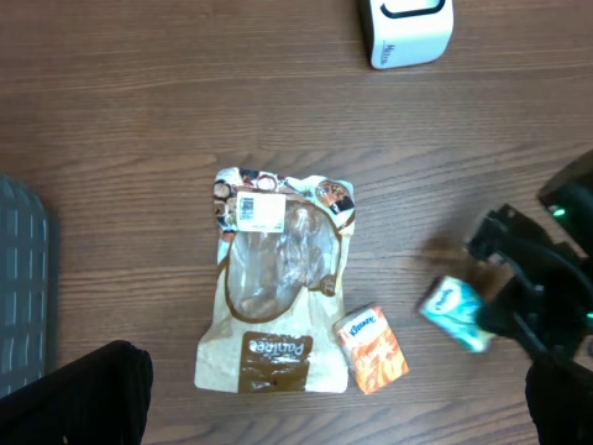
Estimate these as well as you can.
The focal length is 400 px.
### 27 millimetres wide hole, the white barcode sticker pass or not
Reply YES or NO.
NO

